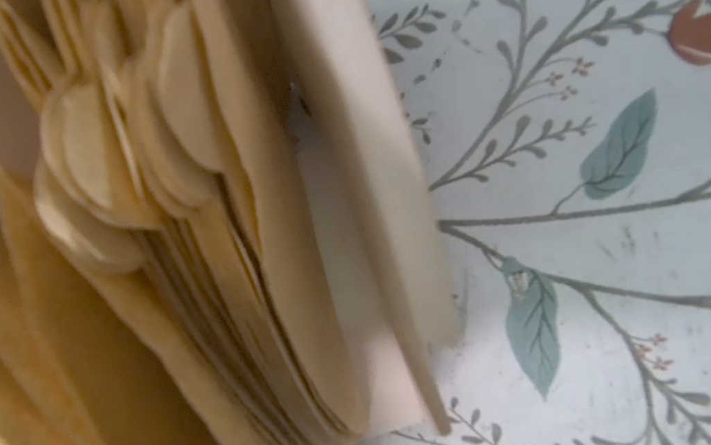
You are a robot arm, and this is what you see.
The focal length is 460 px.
Along the camera's viewing axis, the spot at (462, 403) is 0.15 m out.
The estimated distance from the spot at (462, 403) to the spot at (628, 355) is 0.05 m.
The camera depth at the spot at (628, 355) is 0.14 m.
The spot at (446, 57) lies at roughly 0.15 m from the camera.
From where the picture was taken, the spot at (623, 202) is about 0.15 m away.
In this image, the depth of the spot at (547, 10) is roughly 0.15 m.
